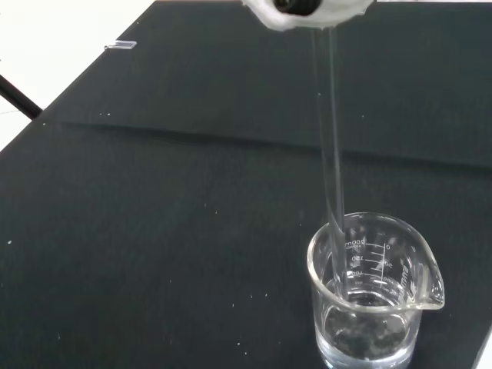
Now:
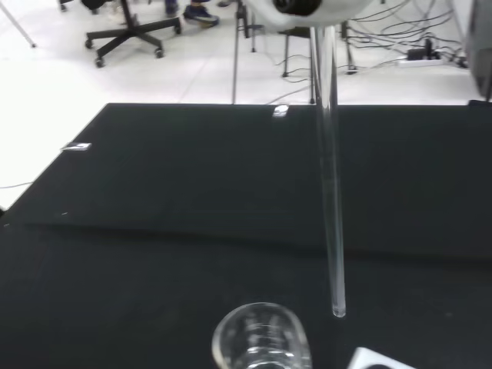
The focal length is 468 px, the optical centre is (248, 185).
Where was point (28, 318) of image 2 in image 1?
[69, 225]
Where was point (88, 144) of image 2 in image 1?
[134, 43]
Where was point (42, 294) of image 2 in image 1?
[85, 200]
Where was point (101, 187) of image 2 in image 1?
[151, 89]
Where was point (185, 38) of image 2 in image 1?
out of view
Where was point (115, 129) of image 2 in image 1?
[165, 27]
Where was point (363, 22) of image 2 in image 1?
out of view
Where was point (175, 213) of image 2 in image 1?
[237, 119]
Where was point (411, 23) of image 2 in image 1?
out of view
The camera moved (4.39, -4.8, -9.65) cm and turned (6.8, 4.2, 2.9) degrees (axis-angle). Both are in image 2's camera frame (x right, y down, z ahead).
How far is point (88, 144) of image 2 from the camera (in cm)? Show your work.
Match in image 1: (134, 43)
Lens distortion: small
With the camera's turn undone = (134, 43) rotated by (-6.8, -4.2, -2.9) degrees = (95, 106)
Parallax in y = 106 - 144 = -38 px
Pixels from centre = 106 - 185 = -79 px
Depth = (focal length * move down - pixels from centre * move ahead) / parallax = (468 * (-4.8) - (-79) * (-9.65)) / (-38) = (-2246.4 - 762.35) / (-38) = -3008.75 / (-38) = 79.2 cm
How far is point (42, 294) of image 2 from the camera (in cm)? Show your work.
Match in image 1: (85, 200)
Lens distortion: small
With the camera's turn undone = (85, 200) rotated by (-6.8, -4.2, -2.9) degrees = (46, 267)
Parallax in y = 267 - 294 = -27 px
Pixels from centre = 267 - 185 = 82 px
Depth = (focal length * move down - pixels from centre * move ahead) / parallax = (468 * (-4.8) - 82 * (-9.65)) / (-27) = (-2246.4 - (-791.3)) / (-27) = -1455.1 / (-27) = 53.9 cm
